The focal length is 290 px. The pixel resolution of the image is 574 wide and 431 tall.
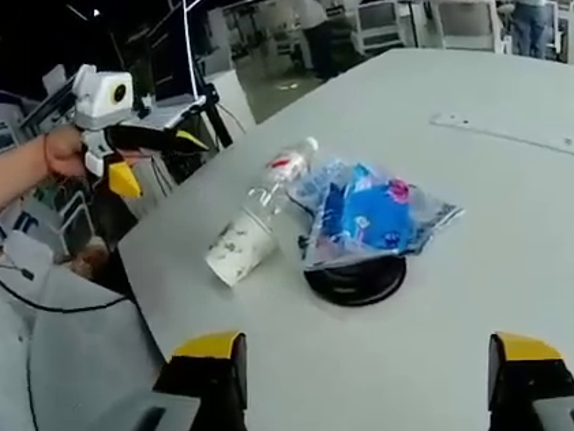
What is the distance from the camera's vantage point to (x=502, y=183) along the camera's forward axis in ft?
0.975

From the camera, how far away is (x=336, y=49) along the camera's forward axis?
128.04 inches

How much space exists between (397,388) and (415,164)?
316mm

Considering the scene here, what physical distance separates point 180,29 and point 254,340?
0.628 metres

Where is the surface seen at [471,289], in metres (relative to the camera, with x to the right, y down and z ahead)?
(0.171, 0.074, 0.227)

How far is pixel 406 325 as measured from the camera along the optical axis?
0.766 ft

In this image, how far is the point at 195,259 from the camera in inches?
16.94

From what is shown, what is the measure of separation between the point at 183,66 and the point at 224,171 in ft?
0.886

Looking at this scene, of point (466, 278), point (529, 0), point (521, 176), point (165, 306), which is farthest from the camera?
point (529, 0)

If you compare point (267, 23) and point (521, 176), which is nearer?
point (521, 176)

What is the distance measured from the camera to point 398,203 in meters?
0.310

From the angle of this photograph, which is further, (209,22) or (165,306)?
(209,22)

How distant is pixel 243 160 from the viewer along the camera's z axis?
2.031ft

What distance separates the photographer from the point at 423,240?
0.814 feet

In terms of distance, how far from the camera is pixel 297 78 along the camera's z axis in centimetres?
409.4

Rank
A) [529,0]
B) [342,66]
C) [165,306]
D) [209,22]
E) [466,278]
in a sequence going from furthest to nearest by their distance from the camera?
[209,22], [342,66], [529,0], [165,306], [466,278]

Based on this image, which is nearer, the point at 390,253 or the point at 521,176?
the point at 390,253

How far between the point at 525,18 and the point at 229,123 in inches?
103.73

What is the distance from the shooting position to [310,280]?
0.308m

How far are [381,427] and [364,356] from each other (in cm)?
7.0

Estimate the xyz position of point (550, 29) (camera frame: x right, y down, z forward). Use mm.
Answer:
(2158, -1694, 1299)

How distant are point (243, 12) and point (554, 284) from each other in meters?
6.120

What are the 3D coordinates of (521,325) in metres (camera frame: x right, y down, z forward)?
(0.198, 0.102, 0.177)
